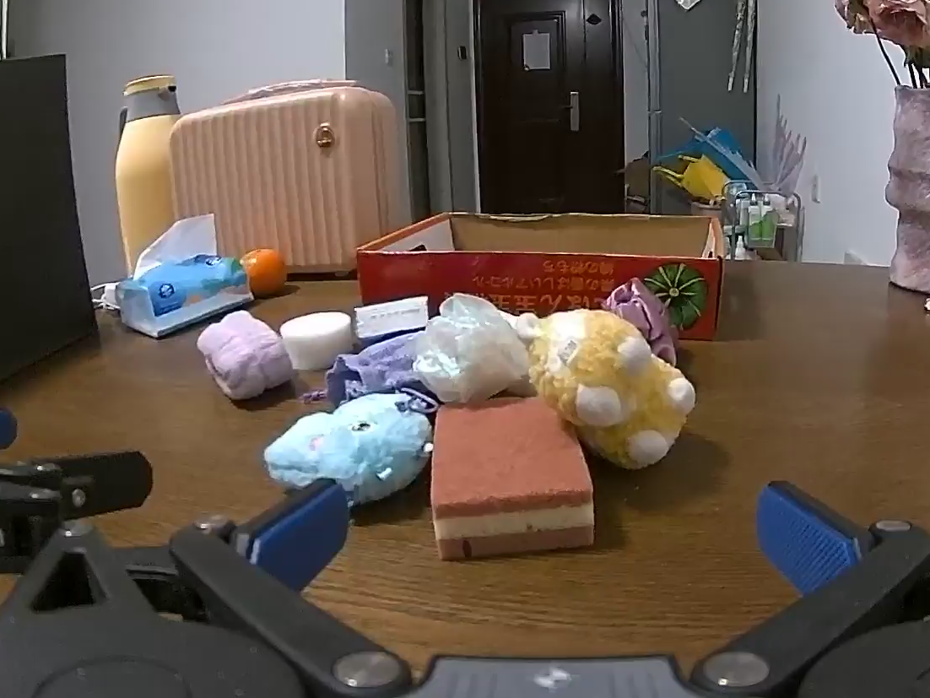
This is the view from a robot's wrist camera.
How far from the yellow plush at pixel (592,366) is the red cardboard box at pixel (527,263)? Measure in centimeters. Roughly is fine.
About 26 centimetres apart.
Find the true width of the yellow plush at pixel (592,366). Measure in centimeters. Roughly is fine.
It's about 5 centimetres across.
distance camera the red cardboard box at pixel (527,263)
Measure in centimeters. Roughly is fine.
52 centimetres, roughly.
Compute the depth of the yellow plush at pixel (592,366) in camera coordinates. Measure in centimeters. Roughly is fine.
The camera is 28 centimetres from the yellow plush at pixel (592,366).
